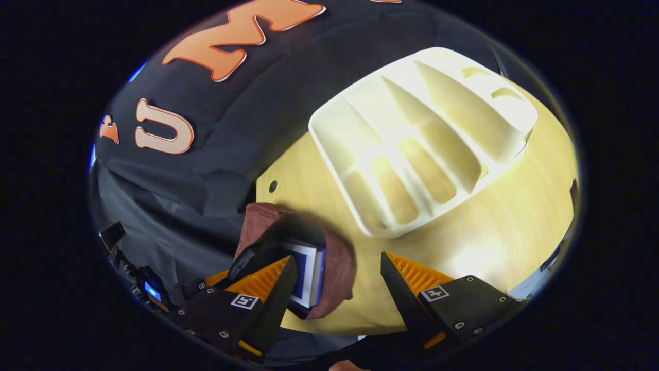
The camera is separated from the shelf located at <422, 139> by 28.9 cm.
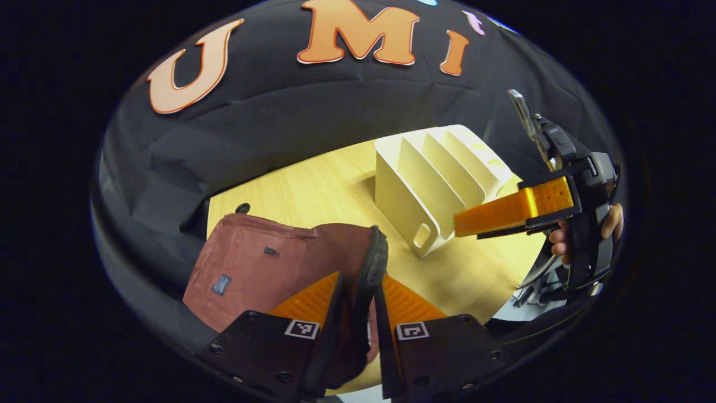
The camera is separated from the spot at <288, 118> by 43.6 cm.
